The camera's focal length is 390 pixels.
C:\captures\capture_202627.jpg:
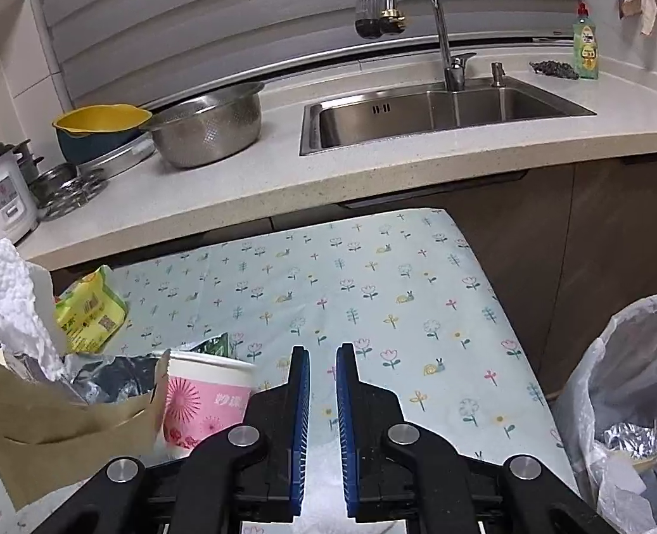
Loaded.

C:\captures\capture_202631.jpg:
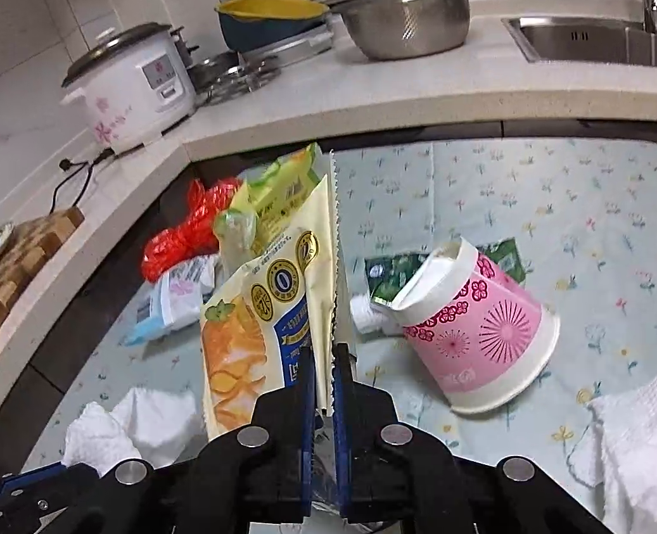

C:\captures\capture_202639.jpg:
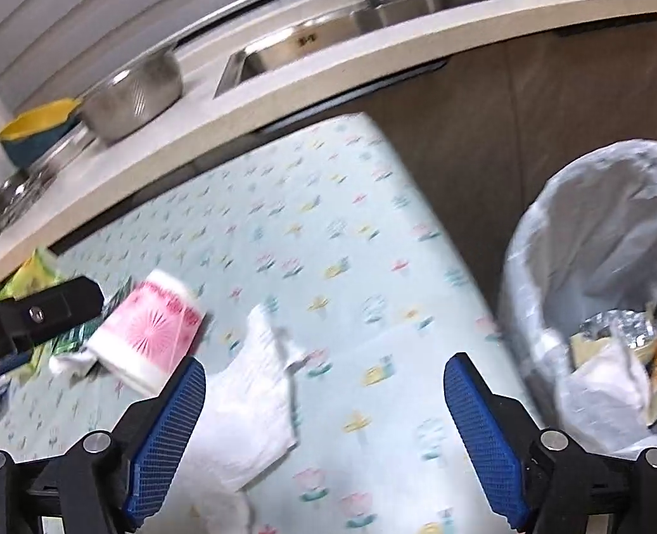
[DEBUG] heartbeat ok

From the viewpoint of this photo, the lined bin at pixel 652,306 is 34.0 centimetres away.
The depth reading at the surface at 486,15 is 44.9 centimetres.
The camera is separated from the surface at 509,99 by 54.5 centimetres.
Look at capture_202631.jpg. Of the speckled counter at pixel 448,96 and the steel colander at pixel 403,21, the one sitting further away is the steel colander.
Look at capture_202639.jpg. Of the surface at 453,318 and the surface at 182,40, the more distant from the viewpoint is the surface at 182,40.
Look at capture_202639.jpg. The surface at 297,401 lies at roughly 22.8 centimetres from the camera.
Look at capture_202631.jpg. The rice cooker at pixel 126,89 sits 60.1 centimetres from the camera.
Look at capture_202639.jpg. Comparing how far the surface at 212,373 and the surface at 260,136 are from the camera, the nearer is the surface at 212,373.
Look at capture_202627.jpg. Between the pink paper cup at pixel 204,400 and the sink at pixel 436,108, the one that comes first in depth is the pink paper cup.
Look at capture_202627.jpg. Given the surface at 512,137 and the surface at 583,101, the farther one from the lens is the surface at 583,101.
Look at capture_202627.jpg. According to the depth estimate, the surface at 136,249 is 60.1 centimetres from the camera.
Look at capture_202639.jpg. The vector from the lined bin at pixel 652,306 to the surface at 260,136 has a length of 55.3 centimetres.
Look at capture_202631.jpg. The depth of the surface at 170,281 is 36.5 centimetres.
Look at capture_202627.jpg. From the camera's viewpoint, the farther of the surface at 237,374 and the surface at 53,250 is the surface at 53,250.
